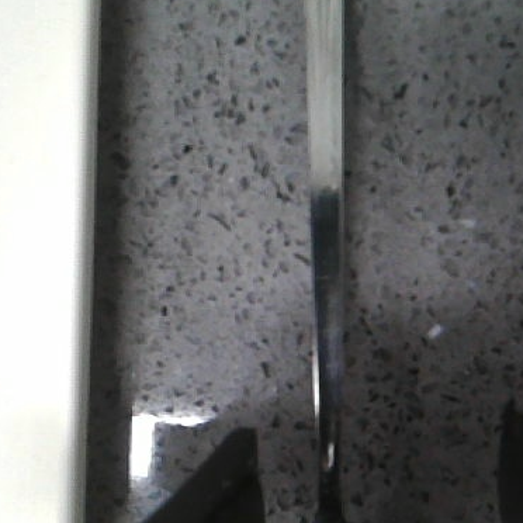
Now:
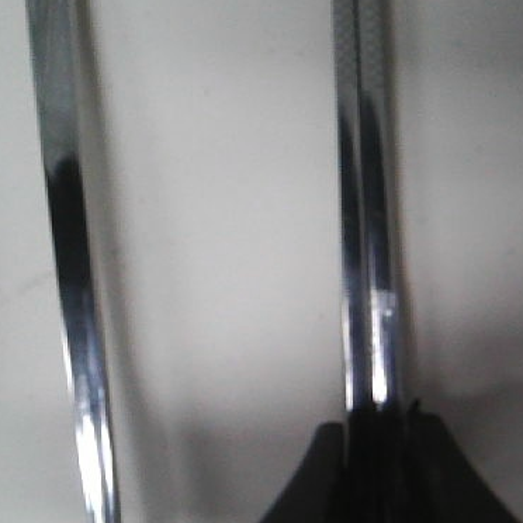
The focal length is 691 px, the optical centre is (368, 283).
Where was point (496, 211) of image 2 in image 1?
out of view
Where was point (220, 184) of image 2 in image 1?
out of view
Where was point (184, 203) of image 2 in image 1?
out of view
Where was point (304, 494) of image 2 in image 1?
on the gripper
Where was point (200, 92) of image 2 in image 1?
out of view
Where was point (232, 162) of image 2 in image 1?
out of view
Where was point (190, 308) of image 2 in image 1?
out of view
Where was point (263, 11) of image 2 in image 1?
out of view
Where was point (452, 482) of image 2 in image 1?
on the gripper
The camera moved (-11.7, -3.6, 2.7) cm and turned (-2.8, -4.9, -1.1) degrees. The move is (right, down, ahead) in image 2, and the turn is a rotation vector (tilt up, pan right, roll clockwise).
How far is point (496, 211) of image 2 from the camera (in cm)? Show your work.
Match in image 1: out of view, so can't triangulate
Depth by eye ≈ 12.4 cm
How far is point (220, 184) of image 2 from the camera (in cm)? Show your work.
Match in image 1: out of view, so can't triangulate
Depth by eye ≈ 12.9 cm
